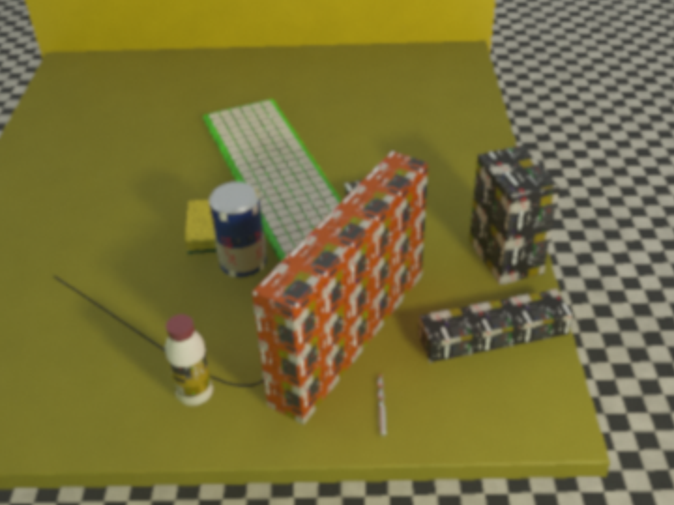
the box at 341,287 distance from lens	90.9 centimeters.
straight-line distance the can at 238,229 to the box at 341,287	22.5 centimeters.
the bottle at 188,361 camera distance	92.6 centimeters.
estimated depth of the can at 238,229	107.6 centimeters.
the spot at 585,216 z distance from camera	220.1 centimeters.
